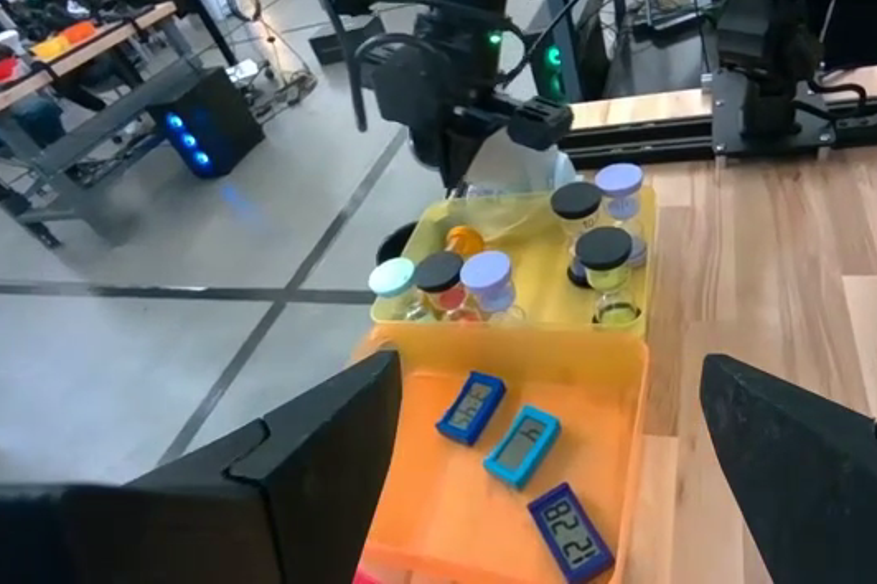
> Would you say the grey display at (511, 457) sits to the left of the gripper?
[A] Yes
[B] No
A
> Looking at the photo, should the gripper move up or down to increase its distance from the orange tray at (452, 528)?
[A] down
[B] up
B
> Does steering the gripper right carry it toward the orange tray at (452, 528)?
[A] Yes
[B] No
B
